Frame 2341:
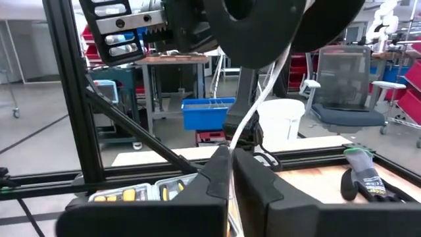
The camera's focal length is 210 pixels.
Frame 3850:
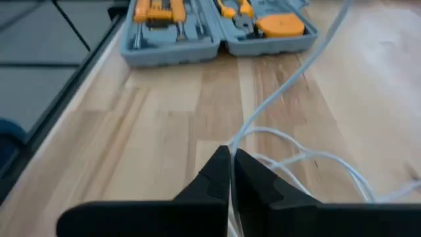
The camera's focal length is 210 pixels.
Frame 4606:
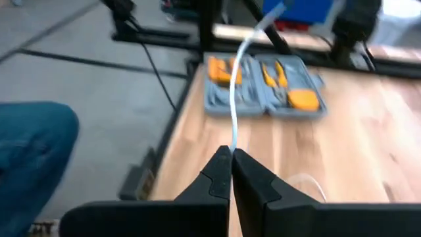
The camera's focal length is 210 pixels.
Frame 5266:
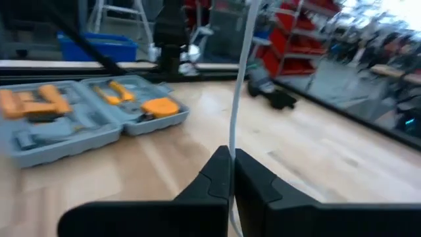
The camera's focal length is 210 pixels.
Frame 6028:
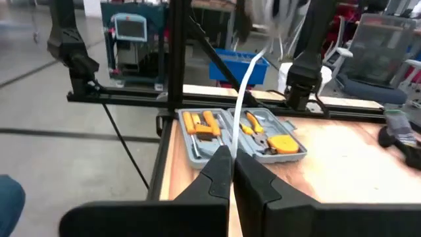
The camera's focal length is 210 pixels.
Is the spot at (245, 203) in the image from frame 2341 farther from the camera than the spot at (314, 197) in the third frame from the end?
no
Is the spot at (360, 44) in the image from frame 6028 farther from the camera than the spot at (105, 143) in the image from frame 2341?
no
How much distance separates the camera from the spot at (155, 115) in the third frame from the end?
around 1.43 meters
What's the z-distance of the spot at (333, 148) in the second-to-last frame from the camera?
around 0.41 meters
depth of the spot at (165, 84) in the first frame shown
around 3.23 meters
